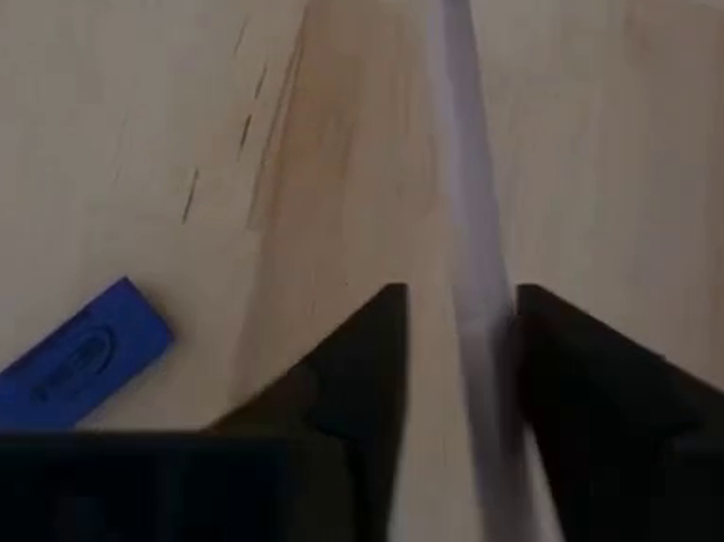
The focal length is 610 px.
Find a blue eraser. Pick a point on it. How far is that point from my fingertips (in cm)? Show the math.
Where the fingertips would meet: pixel (469, 314), depth: about 11.0 cm
Blue eraser: pixel (50, 389), depth: about 14.9 cm
Ahead = object depth - fingertip depth = 14.9 - 11.0 = 3.9 cm
Right of the fingertips: about -9.9 cm
Down from the fingertips: about 2.6 cm
Straight-line distance = sqrt(ahead^2 + right^2 + down^2) = sqrt(3.9^2 + (-9.9)^2 + 2.6^2) = 11.0 cm
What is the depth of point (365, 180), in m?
0.170
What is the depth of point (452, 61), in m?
0.110
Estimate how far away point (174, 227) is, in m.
0.163
